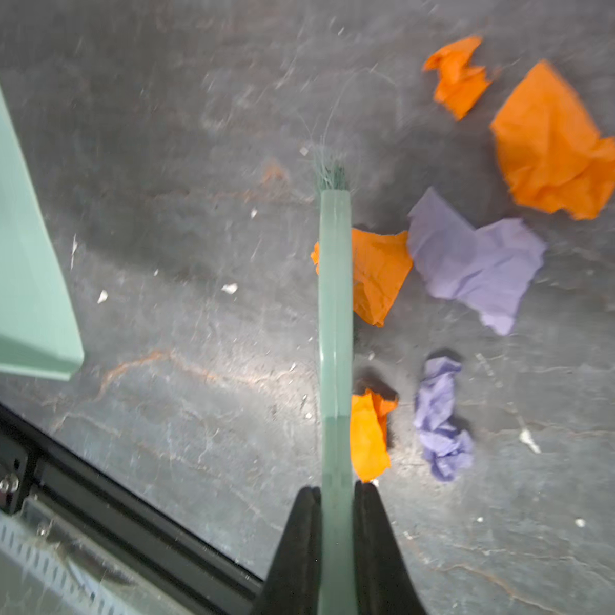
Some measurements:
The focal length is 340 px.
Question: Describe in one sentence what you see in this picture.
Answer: Your gripper holds a pale green brush-like tool over a scuffed dark grey surface scattered with crumpled orange and purple scraps, with a pale green flat-edged object at the left.

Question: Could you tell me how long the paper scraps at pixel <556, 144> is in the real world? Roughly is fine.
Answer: I make the paper scraps at pixel <556, 144> about 3 inches.

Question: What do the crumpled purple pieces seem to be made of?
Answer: They seem to be made of thin, crumpled paper.

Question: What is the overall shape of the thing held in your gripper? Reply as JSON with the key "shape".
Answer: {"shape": "long and narrow"}

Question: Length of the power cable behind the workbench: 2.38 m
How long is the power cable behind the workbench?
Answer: 2.38 m

